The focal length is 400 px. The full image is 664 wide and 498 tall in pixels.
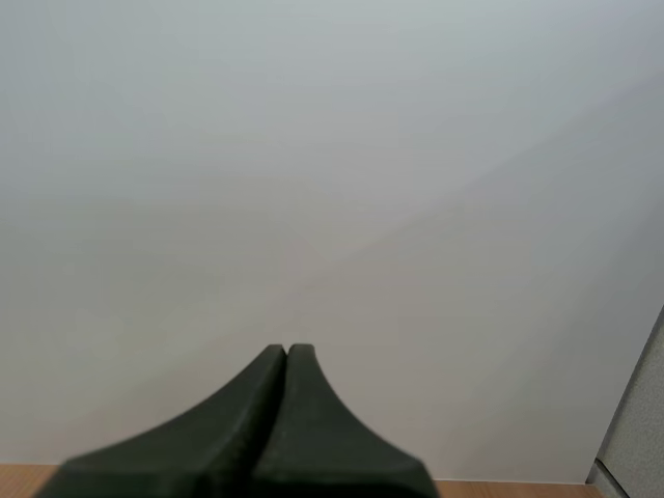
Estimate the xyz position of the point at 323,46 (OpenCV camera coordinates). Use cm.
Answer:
(-1.0, -19.0, 36.7)

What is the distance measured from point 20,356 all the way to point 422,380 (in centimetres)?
50.6

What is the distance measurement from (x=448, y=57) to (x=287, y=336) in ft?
1.14

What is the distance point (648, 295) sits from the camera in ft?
1.55

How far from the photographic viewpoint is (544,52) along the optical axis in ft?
1.22

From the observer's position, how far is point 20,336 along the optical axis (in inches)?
19.08

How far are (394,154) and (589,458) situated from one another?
52.8 cm

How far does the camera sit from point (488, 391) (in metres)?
0.53

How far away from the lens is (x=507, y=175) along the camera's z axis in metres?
0.41

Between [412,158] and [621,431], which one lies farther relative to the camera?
[621,431]

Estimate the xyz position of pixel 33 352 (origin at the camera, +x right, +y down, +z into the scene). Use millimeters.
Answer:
(-373, 123, 494)

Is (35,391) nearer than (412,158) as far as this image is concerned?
No

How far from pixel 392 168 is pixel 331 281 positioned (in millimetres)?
143

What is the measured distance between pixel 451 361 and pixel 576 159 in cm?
27.1

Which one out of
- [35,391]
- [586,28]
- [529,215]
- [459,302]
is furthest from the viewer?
[35,391]

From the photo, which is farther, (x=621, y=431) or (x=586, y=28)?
(x=621, y=431)

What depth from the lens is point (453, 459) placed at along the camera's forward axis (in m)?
0.57

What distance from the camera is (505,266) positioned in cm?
45.4

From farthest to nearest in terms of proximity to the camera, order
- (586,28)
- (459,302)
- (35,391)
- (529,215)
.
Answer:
(35,391) → (459,302) → (529,215) → (586,28)

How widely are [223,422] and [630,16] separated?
0.48 meters

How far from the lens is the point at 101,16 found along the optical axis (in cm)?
35.5

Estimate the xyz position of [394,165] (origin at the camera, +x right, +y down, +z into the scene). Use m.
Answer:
(0.061, -0.089, 0.409)

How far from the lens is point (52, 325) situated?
0.48 metres
